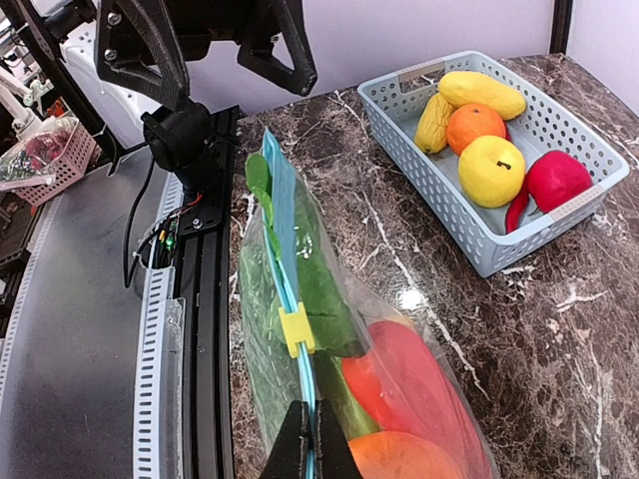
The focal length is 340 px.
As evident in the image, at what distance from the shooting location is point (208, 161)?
0.465 meters

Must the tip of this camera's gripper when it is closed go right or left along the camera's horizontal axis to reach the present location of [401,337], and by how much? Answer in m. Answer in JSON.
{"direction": "right", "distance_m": 0.039}

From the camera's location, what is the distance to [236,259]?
412 millimetres

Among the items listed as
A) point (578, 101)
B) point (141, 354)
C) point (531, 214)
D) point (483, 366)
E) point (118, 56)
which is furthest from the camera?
point (578, 101)

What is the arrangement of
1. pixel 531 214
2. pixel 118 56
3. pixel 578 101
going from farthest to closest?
pixel 578 101
pixel 531 214
pixel 118 56

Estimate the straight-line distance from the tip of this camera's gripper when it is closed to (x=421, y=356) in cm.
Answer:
6.3

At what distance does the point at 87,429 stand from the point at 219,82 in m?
0.615

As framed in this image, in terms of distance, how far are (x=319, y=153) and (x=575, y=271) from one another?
0.372 metres

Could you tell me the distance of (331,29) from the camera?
527mm

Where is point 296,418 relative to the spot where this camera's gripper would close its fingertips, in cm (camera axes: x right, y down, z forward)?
(-0.4, -0.6, -1.4)

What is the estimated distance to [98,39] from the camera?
127 mm

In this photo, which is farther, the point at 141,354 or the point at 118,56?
the point at 141,354

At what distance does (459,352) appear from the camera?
11.19 inches

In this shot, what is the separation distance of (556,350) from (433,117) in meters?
0.314

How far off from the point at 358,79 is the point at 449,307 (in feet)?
1.590

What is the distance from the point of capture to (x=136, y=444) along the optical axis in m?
0.300

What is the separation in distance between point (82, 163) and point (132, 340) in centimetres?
50.7

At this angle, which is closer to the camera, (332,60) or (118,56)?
(118,56)

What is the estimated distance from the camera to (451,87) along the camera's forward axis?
0.388 m

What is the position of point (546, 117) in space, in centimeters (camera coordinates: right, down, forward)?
(30.1, -15.7, 34.5)

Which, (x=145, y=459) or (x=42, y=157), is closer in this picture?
(x=145, y=459)

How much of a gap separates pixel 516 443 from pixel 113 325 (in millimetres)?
482

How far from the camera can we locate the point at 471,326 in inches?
11.59

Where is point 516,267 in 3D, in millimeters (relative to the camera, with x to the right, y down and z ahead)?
(216, 29, 313)

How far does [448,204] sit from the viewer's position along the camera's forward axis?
318mm

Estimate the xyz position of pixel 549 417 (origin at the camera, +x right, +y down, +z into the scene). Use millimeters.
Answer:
(212, 157, 223)

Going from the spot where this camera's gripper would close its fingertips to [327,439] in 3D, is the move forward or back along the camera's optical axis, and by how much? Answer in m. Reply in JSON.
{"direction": "back", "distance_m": 0.024}
